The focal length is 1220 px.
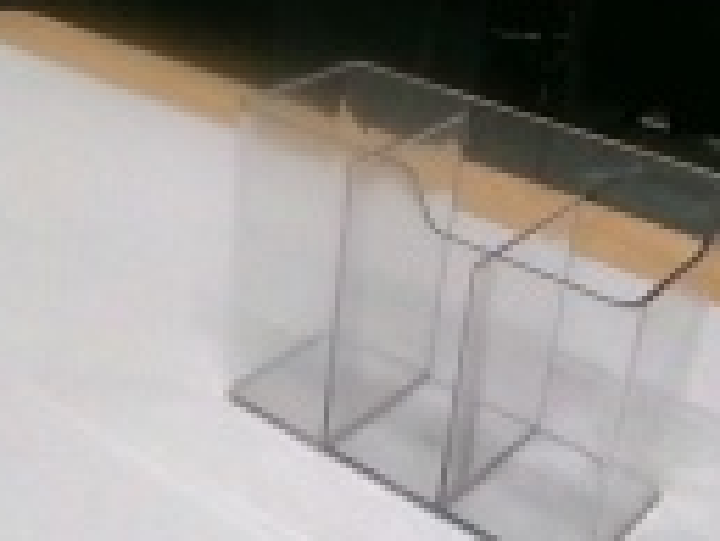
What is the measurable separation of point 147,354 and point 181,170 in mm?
159

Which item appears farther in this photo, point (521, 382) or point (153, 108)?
point (153, 108)

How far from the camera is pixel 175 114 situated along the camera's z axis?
0.611m

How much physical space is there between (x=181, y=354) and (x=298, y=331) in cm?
6.6

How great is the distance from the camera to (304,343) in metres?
0.365

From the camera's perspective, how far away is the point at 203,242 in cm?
49.1

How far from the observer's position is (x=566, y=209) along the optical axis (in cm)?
35.5

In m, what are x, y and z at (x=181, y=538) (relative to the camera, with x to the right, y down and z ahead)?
(-0.049, 0.073, 0.334)

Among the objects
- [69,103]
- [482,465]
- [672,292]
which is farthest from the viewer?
[69,103]

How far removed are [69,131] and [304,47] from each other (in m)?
1.152

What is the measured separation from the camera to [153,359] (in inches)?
16.13

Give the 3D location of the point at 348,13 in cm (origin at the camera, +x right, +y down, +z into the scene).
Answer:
(-1.9, -36.4, 170.4)

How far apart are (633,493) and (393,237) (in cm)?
9.7

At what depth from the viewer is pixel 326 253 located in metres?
0.347

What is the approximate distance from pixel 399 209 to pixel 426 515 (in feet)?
0.299

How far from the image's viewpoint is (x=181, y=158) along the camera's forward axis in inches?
22.03

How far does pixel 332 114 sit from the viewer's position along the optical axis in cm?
37.5

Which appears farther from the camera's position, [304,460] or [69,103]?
[69,103]

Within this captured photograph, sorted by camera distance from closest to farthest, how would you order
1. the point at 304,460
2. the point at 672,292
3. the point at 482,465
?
the point at 672,292 → the point at 482,465 → the point at 304,460

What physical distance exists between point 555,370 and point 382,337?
52mm

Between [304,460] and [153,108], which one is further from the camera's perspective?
[153,108]

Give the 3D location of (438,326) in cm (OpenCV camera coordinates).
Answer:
(2.0, 1.4, 33.0)

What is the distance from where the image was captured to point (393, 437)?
0.356 meters
